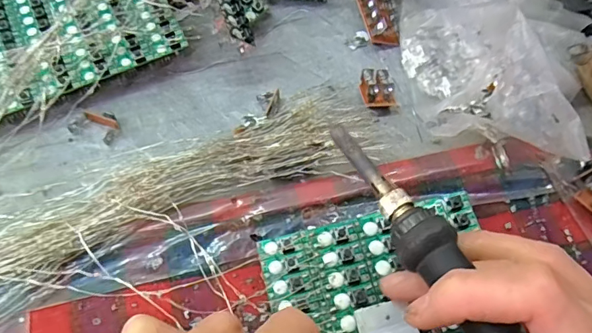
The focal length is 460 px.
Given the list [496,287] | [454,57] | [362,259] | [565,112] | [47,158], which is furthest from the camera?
[454,57]

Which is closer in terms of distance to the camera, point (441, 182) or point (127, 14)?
point (441, 182)

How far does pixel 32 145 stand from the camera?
0.867ft

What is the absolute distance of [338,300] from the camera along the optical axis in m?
0.201

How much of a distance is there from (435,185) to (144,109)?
0.175 metres

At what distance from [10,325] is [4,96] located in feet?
0.411

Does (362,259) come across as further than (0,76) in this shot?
No

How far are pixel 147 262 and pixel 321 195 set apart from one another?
0.095 meters

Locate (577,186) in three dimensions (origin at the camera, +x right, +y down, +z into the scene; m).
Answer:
(0.156, 0.011, 0.252)

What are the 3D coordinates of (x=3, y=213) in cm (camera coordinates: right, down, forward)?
(-15.5, 2.5, 25.0)

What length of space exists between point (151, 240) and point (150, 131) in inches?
2.67

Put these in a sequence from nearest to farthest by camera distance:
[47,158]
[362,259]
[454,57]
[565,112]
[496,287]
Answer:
[496,287] < [362,259] < [565,112] < [47,158] < [454,57]

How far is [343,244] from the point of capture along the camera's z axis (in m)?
0.211

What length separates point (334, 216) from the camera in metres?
0.247

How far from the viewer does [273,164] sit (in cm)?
25.2

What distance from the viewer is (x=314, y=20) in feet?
1.023

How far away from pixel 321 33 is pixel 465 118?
0.110 m

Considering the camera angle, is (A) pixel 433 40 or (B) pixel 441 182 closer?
(B) pixel 441 182

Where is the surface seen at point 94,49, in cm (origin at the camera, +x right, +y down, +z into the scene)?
(-11.9, -6.9, 27.6)

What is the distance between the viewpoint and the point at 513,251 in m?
0.175

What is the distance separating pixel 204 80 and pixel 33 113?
0.320ft

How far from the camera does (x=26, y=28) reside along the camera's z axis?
285 mm

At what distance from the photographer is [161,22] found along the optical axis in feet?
0.933
